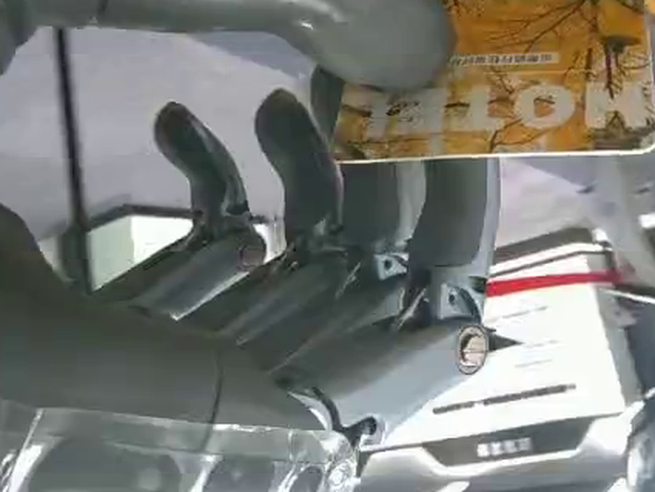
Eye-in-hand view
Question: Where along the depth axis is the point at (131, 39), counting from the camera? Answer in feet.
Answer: Approx. 6.3 feet.

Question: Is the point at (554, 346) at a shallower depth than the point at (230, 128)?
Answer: Nope.

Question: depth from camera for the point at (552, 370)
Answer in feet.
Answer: Approx. 23.1 feet.

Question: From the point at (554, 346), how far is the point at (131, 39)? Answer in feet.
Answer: Approx. 20.3 feet.

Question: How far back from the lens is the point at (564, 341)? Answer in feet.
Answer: Approx. 22.9 feet.

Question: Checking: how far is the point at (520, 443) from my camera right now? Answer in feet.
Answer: Approx. 23.0 feet.

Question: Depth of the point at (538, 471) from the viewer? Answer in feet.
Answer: Approx. 22.6 feet.

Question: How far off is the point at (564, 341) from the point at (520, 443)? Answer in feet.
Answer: Approx. 3.9 feet.

